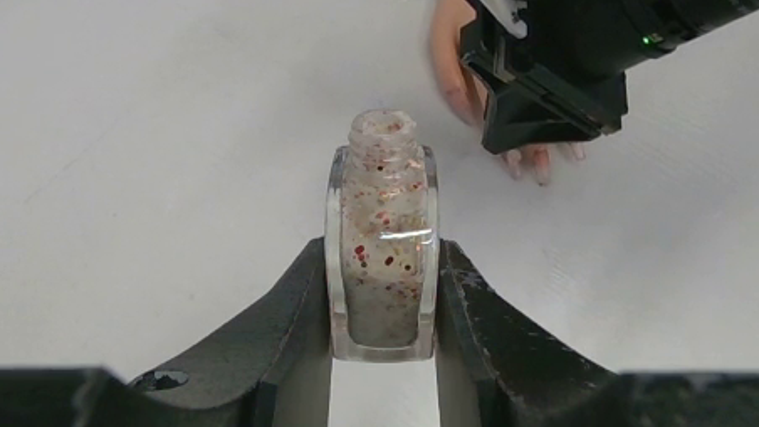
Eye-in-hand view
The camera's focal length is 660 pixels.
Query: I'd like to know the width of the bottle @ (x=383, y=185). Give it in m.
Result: 0.020
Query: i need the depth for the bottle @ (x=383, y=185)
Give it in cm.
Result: 11.8
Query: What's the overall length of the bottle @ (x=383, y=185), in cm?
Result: 4.7
